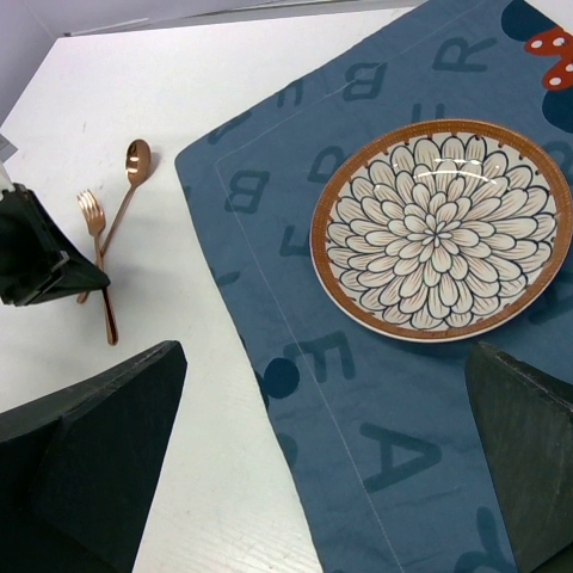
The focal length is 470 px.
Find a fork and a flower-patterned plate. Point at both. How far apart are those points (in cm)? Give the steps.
Fork: at (93, 214), depth ≈ 55.2 cm
Flower-patterned plate: at (441, 232), depth ≈ 39.8 cm
Difference across the image ≈ 37.2 cm
Depth difference = 55.2 − 39.8 = 15.4 cm
Straight-line distance = √(difference across the image² + depth difference²) = √(37.2² + 15.4²) = 40.3 cm
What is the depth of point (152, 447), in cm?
12.3
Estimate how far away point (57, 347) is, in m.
0.500
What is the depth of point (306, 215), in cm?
46.1
